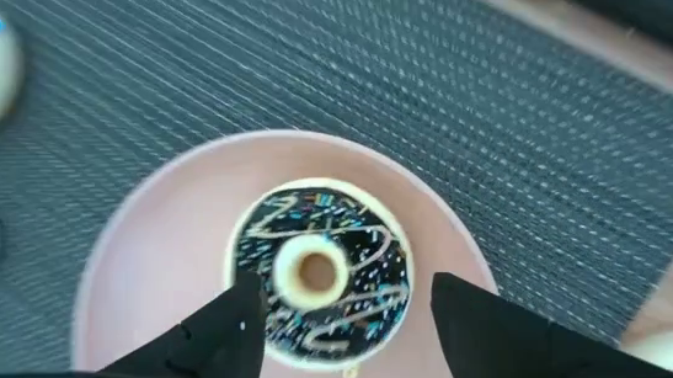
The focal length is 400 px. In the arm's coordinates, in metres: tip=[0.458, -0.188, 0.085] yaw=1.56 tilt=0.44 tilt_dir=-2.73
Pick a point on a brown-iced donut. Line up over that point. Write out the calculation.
Brown-iced donut: at (316, 272)
Where the gripper would land: (364, 271)
Error right in the picture ≈ -0.019 m
Error up in the picture ≈ 0.000 m
Picture right, in the arm's axes = (cos(yaw), sin(yaw)) = (cos(1.56), sin(1.56)) = (0.011, 1.000)
Picture up, in the arm's axes = (-sin(yaw), cos(yaw)) = (-1.000, 0.011)
Move = error right · picture right + error up · picture up = -0.019 · (0.011, 1.000) + 0.000 · (-1.000, 0.011) = (0.000, -0.019) m
New position = tip + move = (0.458, -0.188) + (0.000, -0.019) = (0.458, -0.207) m
Length of the move = √(0.000² + (-0.019)²) = 0.019 m
Lined up already (within 0.02 m)? 0.019 < 0.02, so yes
